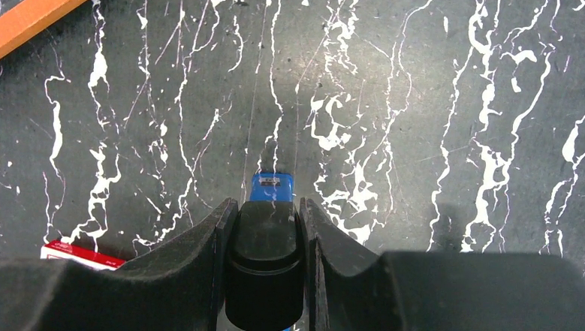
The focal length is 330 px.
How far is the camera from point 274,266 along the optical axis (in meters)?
0.115

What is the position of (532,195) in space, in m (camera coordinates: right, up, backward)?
(0.189, -0.024, -0.259)

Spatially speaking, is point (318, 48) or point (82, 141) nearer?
point (318, 48)

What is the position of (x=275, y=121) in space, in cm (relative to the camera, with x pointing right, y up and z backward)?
(-1.3, 3.4, -25.6)

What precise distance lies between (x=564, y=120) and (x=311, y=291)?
10.00 inches

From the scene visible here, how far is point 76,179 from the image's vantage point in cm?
27.3

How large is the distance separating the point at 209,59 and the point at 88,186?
5.98 inches

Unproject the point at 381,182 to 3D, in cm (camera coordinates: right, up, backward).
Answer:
(7.1, -1.3, -26.2)

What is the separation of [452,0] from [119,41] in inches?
9.80

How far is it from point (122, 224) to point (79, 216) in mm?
39

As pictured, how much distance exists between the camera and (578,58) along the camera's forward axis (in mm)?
236

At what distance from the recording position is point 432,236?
27.0 cm

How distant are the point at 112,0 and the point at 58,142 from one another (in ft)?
0.409

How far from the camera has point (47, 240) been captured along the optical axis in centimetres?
28.8

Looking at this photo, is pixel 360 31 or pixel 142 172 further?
pixel 142 172

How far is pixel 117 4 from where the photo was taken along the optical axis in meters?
0.242

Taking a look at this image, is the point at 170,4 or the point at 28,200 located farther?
the point at 28,200

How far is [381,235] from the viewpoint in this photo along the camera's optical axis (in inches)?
10.69

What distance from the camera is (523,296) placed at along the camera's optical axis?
3.2 cm

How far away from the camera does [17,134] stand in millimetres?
267

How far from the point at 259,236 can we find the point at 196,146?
0.162 m
